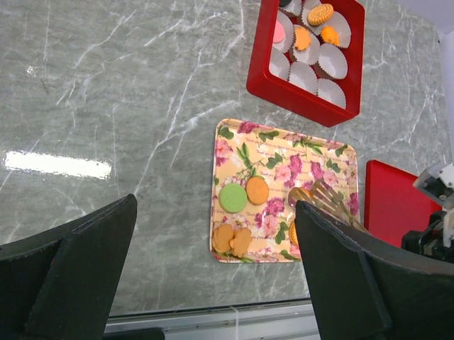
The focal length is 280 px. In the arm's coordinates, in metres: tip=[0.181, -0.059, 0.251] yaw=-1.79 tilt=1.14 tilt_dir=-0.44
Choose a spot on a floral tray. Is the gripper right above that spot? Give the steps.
Floral tray: pixel (291, 159)
Going straight down, the gripper lands at: (140, 219)
Error right in the image ≈ 0.242 m
Error up in the image ≈ 0.108 m
Image right, in the arm's axes = (cos(yaw), sin(yaw)) = (cos(-1.79), sin(-1.79)) = (-0.217, -0.976)
Image up, in the arm's axes = (-sin(yaw), cos(yaw)) = (0.976, -0.217)
Move = error right × image right + error up × image up = 0.242 × (-0.217, -0.976) + 0.108 × (0.976, -0.217) = (0.053, -0.260) m
Goal = tip + move = (0.181, -0.059) + (0.053, -0.260) = (0.234, -0.319) m
Length of the move = √(0.053² + (-0.260)²) = 0.265 m
Lined up (within 0.02 m)? 0.265 ≥ 0.02, so no
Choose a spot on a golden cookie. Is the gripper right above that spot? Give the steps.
Golden cookie: pixel (257, 190)
Going straight down, the gripper lands at: (140, 219)
Error right in the image ≈ 0.171 m
Error up in the image ≈ 0.048 m
Image right, in the arm's axes = (cos(yaw), sin(yaw)) = (cos(-1.79), sin(-1.79)) = (-0.217, -0.976)
Image up, in the arm's axes = (-sin(yaw), cos(yaw)) = (0.976, -0.217)
Move = error right × image right + error up × image up = 0.171 × (-0.217, -0.976) + 0.048 × (0.976, -0.217) = (0.010, -0.177) m
Goal = tip + move = (0.181, -0.059) + (0.010, -0.177) = (0.191, -0.236) m
Length of the move = √(0.010² + (-0.177)²) = 0.177 m
Lined up (within 0.02 m)? 0.177 ≥ 0.02, so no
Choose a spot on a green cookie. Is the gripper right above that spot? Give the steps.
Green cookie: pixel (232, 195)
Going straight down, the gripper lands at: (140, 219)
Error right in the image ≈ 0.128 m
Error up in the image ≈ 0.039 m
Image right, in the arm's axes = (cos(yaw), sin(yaw)) = (cos(-1.79), sin(-1.79)) = (-0.217, -0.976)
Image up, in the arm's axes = (-sin(yaw), cos(yaw)) = (0.976, -0.217)
Move = error right × image right + error up × image up = 0.128 × (-0.217, -0.976) + 0.039 × (0.976, -0.217) = (0.010, -0.133) m
Goal = tip + move = (0.181, -0.059) + (0.010, -0.133) = (0.191, -0.192) m
Length of the move = √(0.010² + (-0.133)²) = 0.133 m
Lined up (within 0.02 m)? 0.133 ≥ 0.02, so no
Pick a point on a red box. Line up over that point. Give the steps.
Red box: pixel (265, 85)
Going straight down, the gripper lands at: (140, 219)
Error right in the image ≈ 0.167 m
Error up in the image ≈ 0.210 m
Image right, in the arm's axes = (cos(yaw), sin(yaw)) = (cos(-1.79), sin(-1.79)) = (-0.217, -0.976)
Image up, in the arm's axes = (-sin(yaw), cos(yaw)) = (0.976, -0.217)
Move = error right × image right + error up × image up = 0.167 × (-0.217, -0.976) + 0.210 × (0.976, -0.217) = (0.169, -0.209) m
Goal = tip + move = (0.181, -0.059) + (0.169, -0.209) = (0.350, -0.268) m
Length of the move = √(0.169² + (-0.209)²) = 0.269 m
Lined up before moving (within 0.02 m)? 0.269 ≥ 0.02, so no
